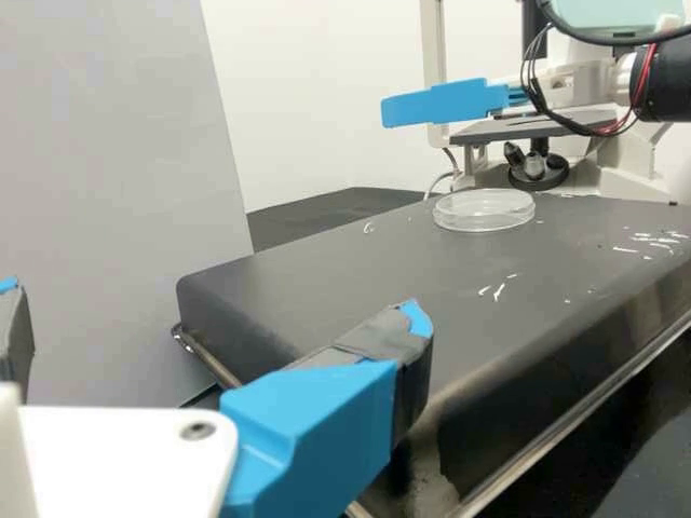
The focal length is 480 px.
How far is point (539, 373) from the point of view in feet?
0.727

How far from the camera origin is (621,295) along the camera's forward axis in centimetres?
27.5

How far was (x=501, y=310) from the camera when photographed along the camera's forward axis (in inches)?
9.94

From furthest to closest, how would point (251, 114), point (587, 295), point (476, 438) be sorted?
point (251, 114)
point (587, 295)
point (476, 438)

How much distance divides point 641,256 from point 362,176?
1.061 meters

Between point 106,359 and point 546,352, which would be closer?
point 546,352

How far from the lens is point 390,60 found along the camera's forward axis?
121.0 cm

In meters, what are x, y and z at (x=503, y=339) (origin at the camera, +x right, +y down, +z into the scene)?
(0.075, 0.037, 0.226)

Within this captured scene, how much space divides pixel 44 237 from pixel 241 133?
2.829 feet

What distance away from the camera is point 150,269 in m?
0.395

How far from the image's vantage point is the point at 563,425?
0.238m

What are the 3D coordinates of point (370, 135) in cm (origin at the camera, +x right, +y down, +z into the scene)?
(7.5, -33.2, 128.9)

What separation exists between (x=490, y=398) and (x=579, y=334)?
0.076 meters

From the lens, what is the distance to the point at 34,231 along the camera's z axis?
0.337 m

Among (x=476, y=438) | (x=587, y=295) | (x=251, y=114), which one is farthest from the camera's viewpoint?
(x=251, y=114)

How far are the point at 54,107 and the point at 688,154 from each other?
2.454 feet

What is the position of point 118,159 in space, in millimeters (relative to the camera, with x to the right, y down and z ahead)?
(-170, -76, 369)

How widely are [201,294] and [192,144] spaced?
138mm

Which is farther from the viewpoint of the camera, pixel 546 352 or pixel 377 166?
pixel 377 166

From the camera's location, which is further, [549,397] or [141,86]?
[141,86]

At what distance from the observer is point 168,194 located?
0.397 meters

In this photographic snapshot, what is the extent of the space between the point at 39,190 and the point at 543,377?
0.336 m

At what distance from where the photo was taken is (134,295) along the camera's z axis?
1.278ft
